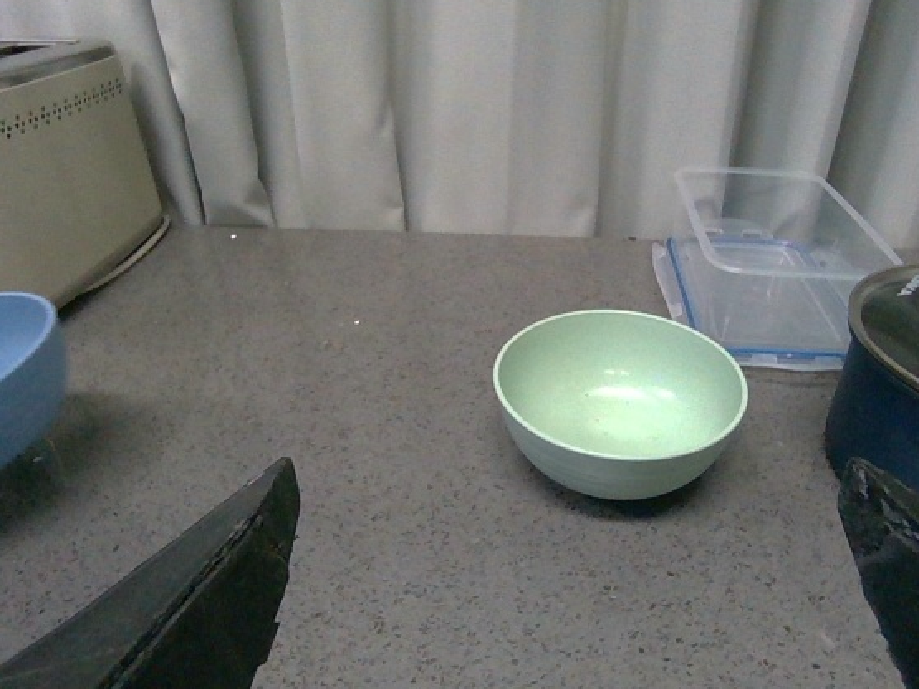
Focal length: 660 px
end effector lateral offset to the green bowl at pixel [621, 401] (cm): right by 6.6
TCP to the green bowl along tool axis (cm): 26.0
